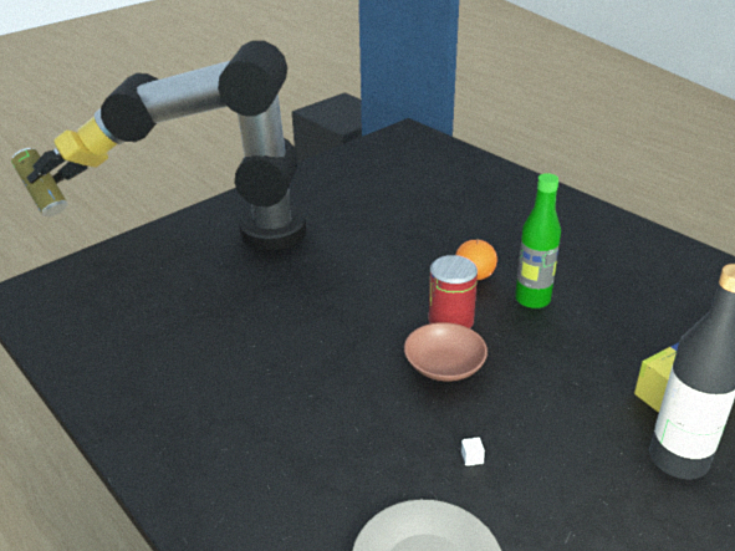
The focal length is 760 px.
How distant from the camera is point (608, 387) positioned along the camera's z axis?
112.8 cm

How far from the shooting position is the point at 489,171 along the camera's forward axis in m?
1.681

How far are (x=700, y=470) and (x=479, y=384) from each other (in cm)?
31.3

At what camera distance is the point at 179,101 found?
52.83 inches

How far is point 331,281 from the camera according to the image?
1.355 metres

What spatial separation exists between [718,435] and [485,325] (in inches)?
15.71

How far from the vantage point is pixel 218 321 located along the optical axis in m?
1.269

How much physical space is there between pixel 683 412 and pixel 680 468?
0.093 m

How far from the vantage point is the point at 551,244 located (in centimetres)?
121.1

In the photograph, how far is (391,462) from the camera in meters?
1.021

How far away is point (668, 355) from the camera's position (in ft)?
3.567

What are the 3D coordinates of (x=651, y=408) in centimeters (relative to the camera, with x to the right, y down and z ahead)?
(40.4, 18.9, 109.3)

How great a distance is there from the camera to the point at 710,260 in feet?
4.549

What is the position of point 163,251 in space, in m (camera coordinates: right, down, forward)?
(-0.390, -0.045, 1.443)

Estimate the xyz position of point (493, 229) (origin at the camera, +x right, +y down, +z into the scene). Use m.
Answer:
(0.245, -0.090, 1.485)
